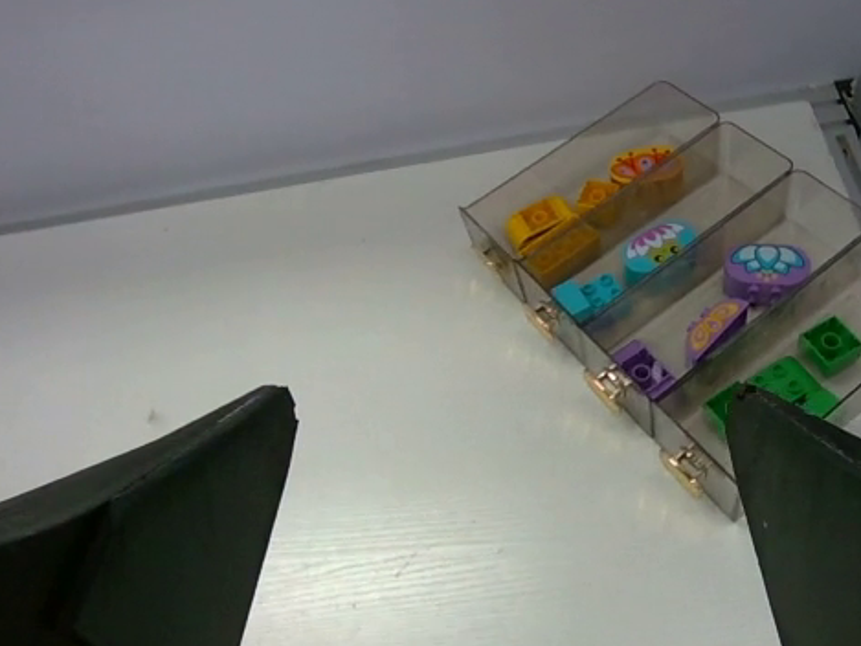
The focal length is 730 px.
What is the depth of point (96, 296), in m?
0.718
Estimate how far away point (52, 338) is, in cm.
69.7
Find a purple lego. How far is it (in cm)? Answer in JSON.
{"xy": [762, 274], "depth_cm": 54.6}
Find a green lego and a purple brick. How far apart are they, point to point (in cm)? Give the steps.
Green lego: at (828, 344), depth ≈ 52.6 cm
Purple brick: at (722, 320), depth ≈ 53.4 cm
Gap across the image ≈ 7.8 cm
Depth gap = 53.4 − 52.6 = 0.8 cm
Distance = √(gap across the image² + depth gap²) = √(7.8² + 0.8²) = 7.8 cm
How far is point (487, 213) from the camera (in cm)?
62.5
